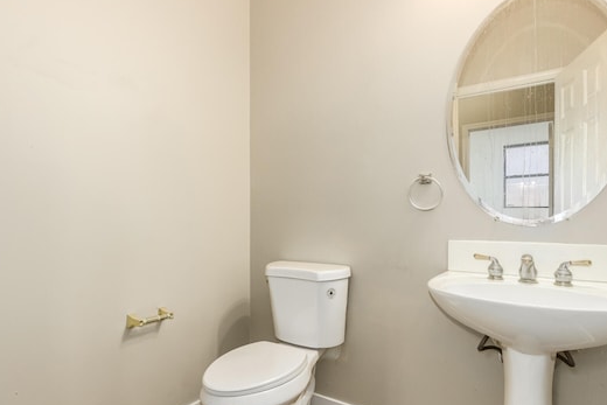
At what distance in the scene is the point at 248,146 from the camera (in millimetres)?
1973

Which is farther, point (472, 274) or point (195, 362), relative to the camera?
point (195, 362)

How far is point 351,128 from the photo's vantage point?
5.27 feet

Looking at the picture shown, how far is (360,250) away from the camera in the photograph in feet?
5.13

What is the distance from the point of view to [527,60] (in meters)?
1.28

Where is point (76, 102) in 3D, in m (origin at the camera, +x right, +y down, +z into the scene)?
(-0.81, -0.35, 1.25)

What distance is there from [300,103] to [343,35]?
1.20 feet

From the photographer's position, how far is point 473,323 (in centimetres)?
102

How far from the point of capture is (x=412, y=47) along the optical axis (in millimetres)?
1462

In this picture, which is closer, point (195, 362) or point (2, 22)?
point (2, 22)

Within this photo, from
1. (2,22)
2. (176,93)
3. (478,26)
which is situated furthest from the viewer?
(176,93)

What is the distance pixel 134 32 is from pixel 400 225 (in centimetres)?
136

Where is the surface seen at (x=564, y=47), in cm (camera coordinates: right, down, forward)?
(91, -54, 122)

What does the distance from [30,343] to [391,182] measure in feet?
4.70

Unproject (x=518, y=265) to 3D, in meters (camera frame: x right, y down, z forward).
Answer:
(0.77, 0.23, 1.20)

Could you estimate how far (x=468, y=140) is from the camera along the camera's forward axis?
1.35 meters

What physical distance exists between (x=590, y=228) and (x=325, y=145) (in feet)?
3.53

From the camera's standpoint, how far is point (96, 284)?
4.18 feet

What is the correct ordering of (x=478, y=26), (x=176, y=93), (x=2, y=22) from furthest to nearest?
(x=176, y=93) → (x=478, y=26) → (x=2, y=22)

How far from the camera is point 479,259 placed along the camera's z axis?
4.19 ft

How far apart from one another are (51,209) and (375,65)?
138cm

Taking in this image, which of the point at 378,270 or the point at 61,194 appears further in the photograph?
the point at 378,270

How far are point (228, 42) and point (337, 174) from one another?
0.94 m
